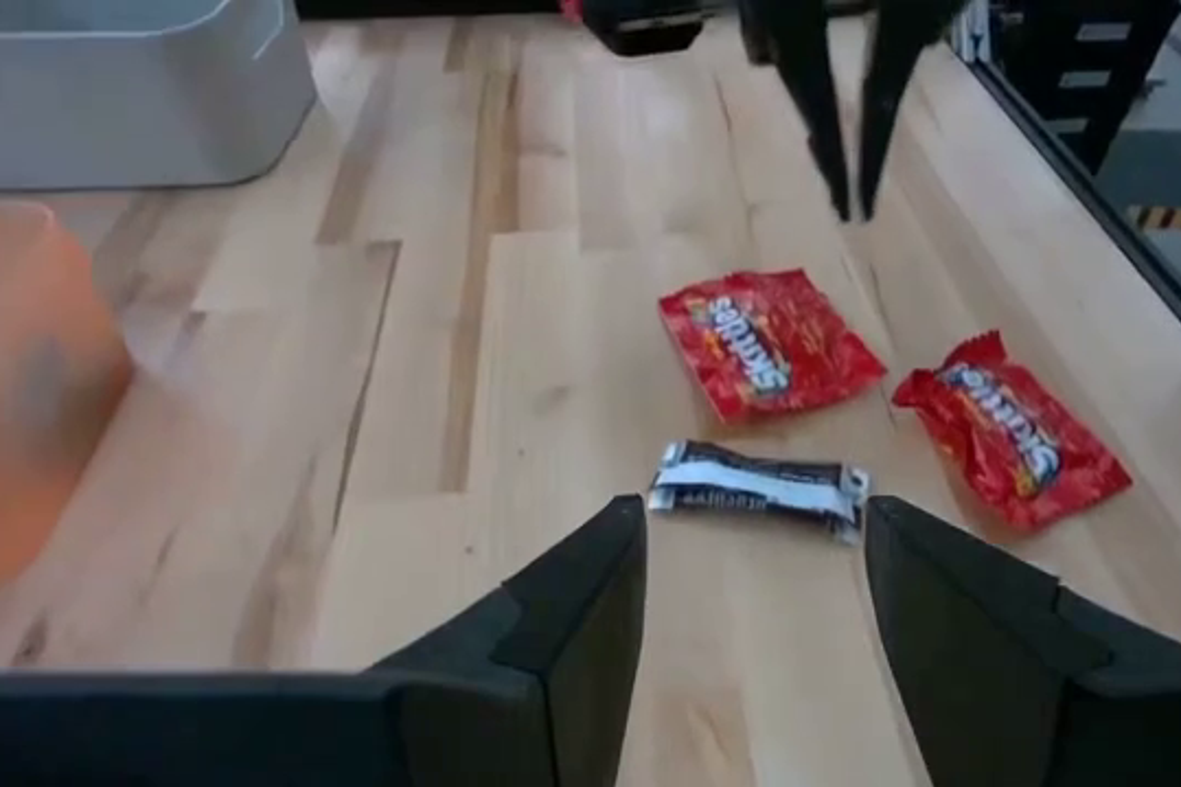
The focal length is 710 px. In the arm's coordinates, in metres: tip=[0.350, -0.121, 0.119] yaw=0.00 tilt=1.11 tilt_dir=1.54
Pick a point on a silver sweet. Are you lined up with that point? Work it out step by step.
Silver sweet: at (759, 483)
Where the gripper would land if lowered straight down: (710, 771)
Error right in the picture ≈ 0.017 m
Error up in the picture ≈ 0.088 m
Picture right, in the arm's axes = (cos(yaw), sin(yaw)) = (cos(0.00), sin(0.00)) = (1.000, 0.000)
Picture up, in the arm's axes = (-sin(yaw), cos(yaw)) = (0.000, 1.000)
Move = error right × picture right + error up × picture up = 0.017 × (1.000, 0.000) + 0.088 × (0.000, 1.000) = (0.017, 0.088) m
Target = tip + move = (0.350, -0.121) + (0.017, 0.088) = (0.367, -0.033) m
Length of the move = √(0.017² + 0.088²) = 0.090 m
Lined up (within 0.02 m)? 0.090 ≥ 0.02, so no
